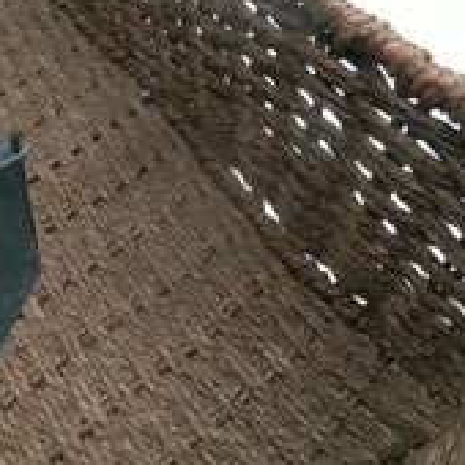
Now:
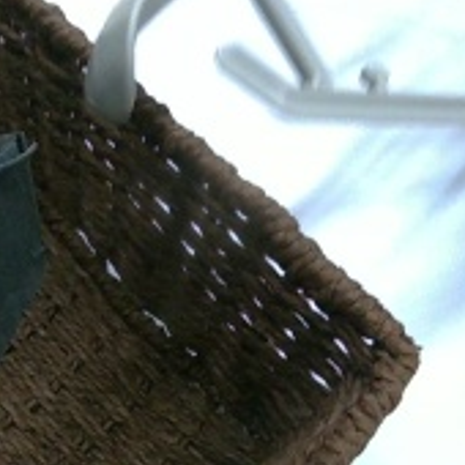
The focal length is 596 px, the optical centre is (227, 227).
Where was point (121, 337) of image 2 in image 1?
[281, 283]
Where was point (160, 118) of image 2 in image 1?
[333, 4]
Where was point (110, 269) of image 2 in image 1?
[267, 209]
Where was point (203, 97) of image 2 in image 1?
hidden
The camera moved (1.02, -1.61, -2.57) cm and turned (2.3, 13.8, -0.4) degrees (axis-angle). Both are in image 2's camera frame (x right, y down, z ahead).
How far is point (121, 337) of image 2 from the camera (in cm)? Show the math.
Same point in image 1: (281, 283)
Lens distortion: small
With the camera's turn undone = (281, 283) rotated by (-2.3, -13.8, 0.4) degrees = (136, 308)
Disparity in y = 308 − 337 = -29 px
Pixels from centre = 308 − 227 = 81 px
Depth = (focal length × move down − pixels from centre × move ahead) / disparity = (596 × (-1.61) − 81 × (-2.57)) / (-29) = (-959.56 − (-208.17)) / (-29) = -751.39 / (-29) = 25.9 cm
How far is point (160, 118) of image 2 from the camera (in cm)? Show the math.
Same point in image 1: (333, 4)
Lens distortion: small
With the camera's turn undone = (333, 4) rotated by (-2.3, -13.8, 0.4) degrees = (189, 34)
Disparity in y = 34 − 118 = -84 px
Pixels from centre = 34 − 227 = -193 px
Depth = (focal length × move down − pixels from centre × move ahead) / disparity = (596 × (-1.61) − (-193) × (-2.57)) / (-84) = (-959.56 − 496.01) / (-84) = -1455.57 / (-84) = 17.3 cm
